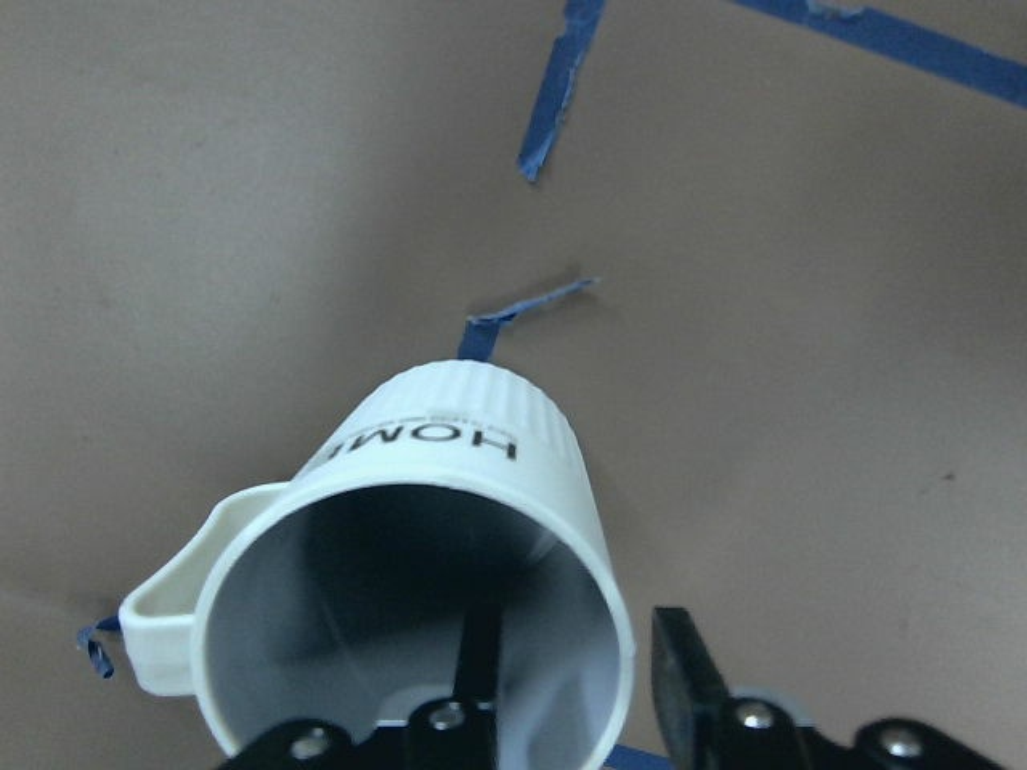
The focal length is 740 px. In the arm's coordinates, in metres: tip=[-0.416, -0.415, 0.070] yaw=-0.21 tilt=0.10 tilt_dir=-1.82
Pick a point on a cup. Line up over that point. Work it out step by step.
Cup: at (466, 441)
Where the gripper would land: (574, 645)
Gap right in the image ≈ -0.021 m
Gap up in the image ≈ 0.048 m
Image right, in the arm's axes = (cos(yaw), sin(yaw)) = (cos(-0.21), sin(-0.21)) = (0.978, -0.208)
Image up, in the arm's axes = (-sin(yaw), cos(yaw)) = (0.208, 0.978)
Move = gap right × image right + gap up × image up = -0.021 × (0.978, -0.208) + 0.048 × (0.208, 0.978) = (-0.011, 0.051) m
Goal = tip + move = (-0.416, -0.415) + (-0.011, 0.051) = (-0.427, -0.364) m
Distance to move = √((-0.011)² + 0.051²) = 0.052 m
Lined up before moving (within 0.02 m)? 0.052 ≥ 0.02, so no
